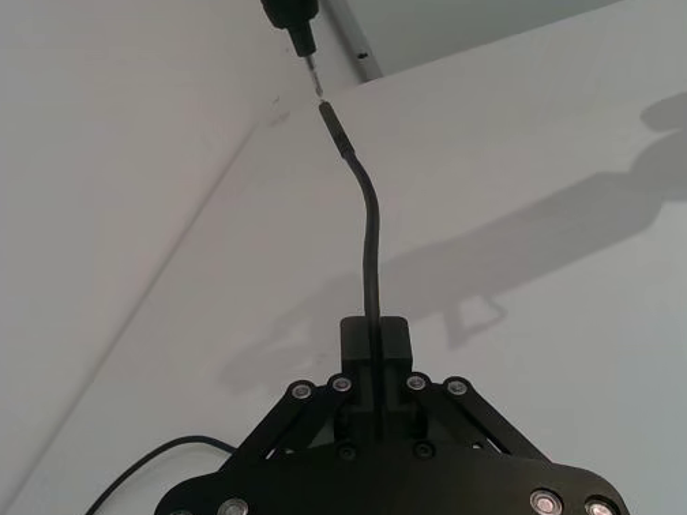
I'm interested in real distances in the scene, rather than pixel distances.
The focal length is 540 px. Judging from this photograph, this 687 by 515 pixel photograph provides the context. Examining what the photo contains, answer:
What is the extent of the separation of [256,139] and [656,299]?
646mm

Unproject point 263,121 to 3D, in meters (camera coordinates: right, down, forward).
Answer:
(-0.130, -0.222, 0.891)

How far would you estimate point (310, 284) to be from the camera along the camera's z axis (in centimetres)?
48.4

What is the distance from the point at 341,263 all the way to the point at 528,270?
0.17 m

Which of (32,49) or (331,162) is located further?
(331,162)

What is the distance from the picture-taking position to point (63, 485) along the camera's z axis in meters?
0.42

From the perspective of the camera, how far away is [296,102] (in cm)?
90.5

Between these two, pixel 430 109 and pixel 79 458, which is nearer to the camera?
pixel 79 458

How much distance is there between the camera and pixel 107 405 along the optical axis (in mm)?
473

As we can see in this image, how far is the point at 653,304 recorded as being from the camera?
314mm

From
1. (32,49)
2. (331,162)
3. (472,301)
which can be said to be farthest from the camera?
(331,162)

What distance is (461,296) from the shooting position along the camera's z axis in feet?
1.27

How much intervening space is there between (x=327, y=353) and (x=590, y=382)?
0.607 feet

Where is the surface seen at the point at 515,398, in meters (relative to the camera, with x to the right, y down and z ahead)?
(0.100, 0.082, 0.307)

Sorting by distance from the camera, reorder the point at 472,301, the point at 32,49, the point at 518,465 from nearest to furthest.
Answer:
the point at 518,465 → the point at 472,301 → the point at 32,49

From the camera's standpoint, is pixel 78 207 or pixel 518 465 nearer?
pixel 518 465

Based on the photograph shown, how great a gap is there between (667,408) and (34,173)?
556 mm

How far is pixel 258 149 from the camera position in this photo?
2.637ft

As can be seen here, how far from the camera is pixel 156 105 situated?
2.265ft

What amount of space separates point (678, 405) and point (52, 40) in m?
0.64

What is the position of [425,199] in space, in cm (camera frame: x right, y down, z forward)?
(7.6, -5.3, 49.7)

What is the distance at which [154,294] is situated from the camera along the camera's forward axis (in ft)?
1.96

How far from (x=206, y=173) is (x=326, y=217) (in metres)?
0.27
